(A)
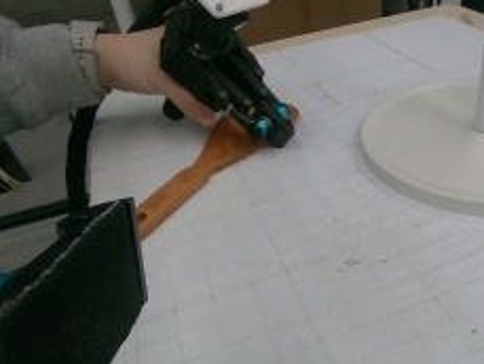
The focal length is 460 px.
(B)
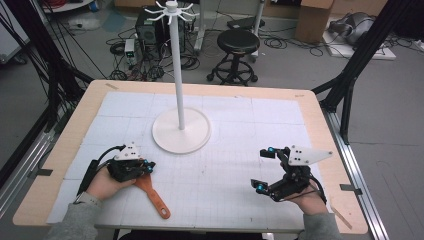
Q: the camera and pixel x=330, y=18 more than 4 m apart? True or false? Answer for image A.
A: false
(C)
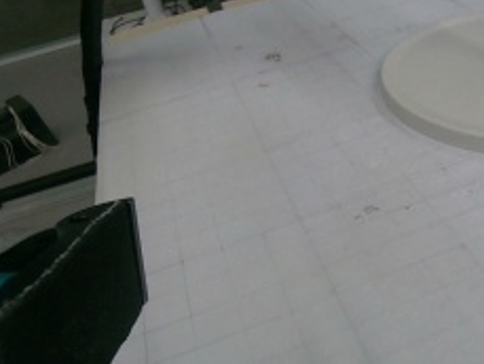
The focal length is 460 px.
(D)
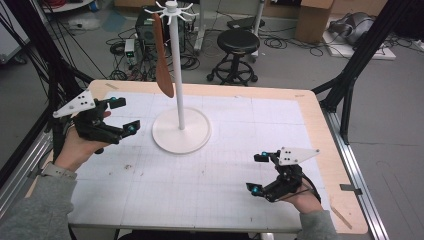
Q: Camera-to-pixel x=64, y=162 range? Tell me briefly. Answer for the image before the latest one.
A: Depth: 1.892 m.
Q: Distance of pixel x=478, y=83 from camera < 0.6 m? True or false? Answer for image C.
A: true
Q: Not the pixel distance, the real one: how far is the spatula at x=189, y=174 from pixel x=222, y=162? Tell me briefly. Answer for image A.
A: That's roughly 0.032 m.
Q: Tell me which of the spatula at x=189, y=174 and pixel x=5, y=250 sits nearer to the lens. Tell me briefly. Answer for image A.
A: The spatula at x=189, y=174, it seems.
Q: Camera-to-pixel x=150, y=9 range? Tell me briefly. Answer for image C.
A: Roughly 2.530 m.
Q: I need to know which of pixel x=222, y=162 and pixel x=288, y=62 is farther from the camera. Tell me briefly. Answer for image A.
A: I'd go with pixel x=288, y=62.
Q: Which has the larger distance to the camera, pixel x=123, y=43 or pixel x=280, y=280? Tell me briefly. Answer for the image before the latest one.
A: The more distant is pixel x=123, y=43.
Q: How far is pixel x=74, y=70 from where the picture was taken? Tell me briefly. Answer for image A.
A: It's about 0.438 m away.
